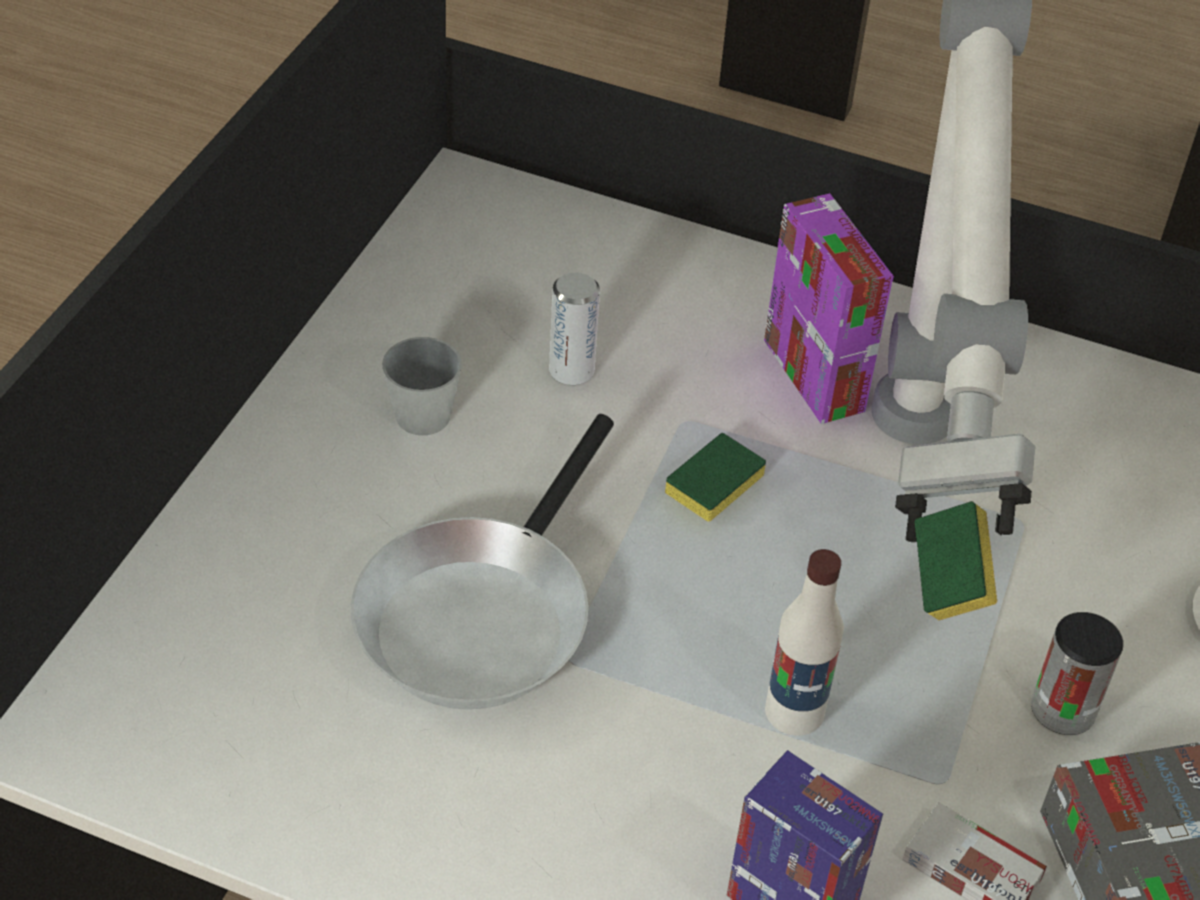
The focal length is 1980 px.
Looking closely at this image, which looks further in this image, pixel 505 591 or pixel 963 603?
pixel 505 591

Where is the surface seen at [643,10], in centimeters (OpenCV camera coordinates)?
(9.2, -93.4, 420.9)

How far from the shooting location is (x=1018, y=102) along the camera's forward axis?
4.048m

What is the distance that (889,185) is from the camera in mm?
2395

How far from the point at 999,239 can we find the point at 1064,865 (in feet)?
2.000

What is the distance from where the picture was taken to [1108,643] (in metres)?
1.910

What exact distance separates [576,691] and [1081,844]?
1.674 ft

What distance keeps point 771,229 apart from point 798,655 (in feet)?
2.605

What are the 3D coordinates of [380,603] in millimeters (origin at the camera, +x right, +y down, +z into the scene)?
(-226, 158, 2041)

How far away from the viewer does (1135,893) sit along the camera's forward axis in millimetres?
1768

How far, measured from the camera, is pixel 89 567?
2010 millimetres

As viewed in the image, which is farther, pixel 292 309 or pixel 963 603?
pixel 292 309

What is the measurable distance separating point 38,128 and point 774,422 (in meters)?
2.107

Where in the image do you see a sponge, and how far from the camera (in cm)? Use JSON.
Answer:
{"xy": [955, 561], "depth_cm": 186.9}

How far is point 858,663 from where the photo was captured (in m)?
2.031

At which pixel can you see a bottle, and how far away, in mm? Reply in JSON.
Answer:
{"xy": [807, 650], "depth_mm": 1867}

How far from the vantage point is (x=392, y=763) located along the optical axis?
191.9 centimetres

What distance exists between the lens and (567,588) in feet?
6.712

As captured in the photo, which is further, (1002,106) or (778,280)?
(778,280)
